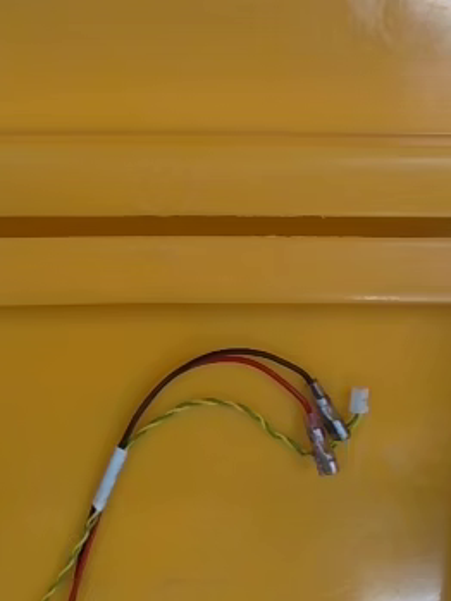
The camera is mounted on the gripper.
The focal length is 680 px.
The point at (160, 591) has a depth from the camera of 238 mm.
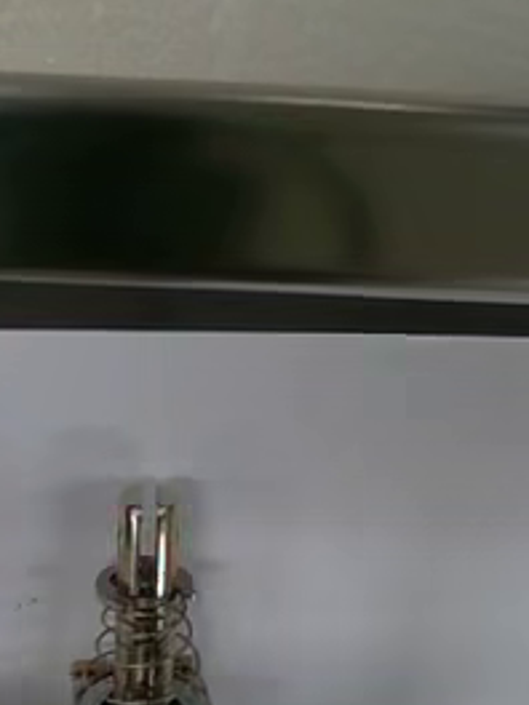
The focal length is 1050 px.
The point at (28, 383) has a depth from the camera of 95 mm.
